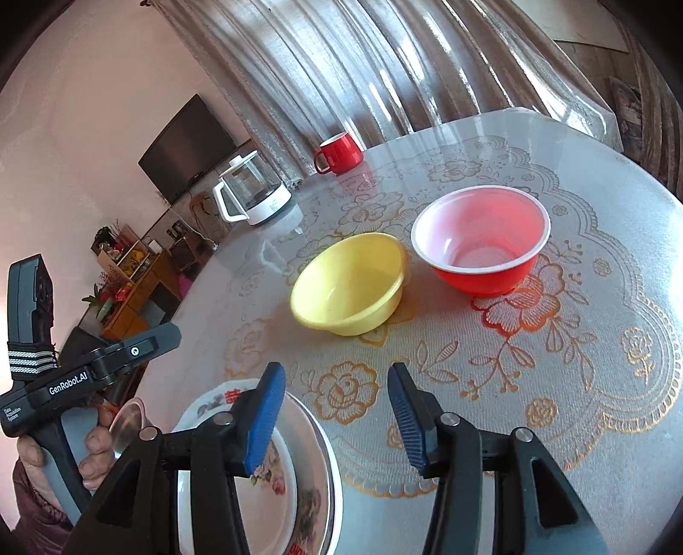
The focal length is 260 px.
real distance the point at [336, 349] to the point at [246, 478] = 0.14 m.
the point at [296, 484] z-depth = 0.12 m.
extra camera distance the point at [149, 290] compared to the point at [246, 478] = 2.16 m.
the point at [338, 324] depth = 0.20 m.
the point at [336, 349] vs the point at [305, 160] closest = The point at [336, 349].
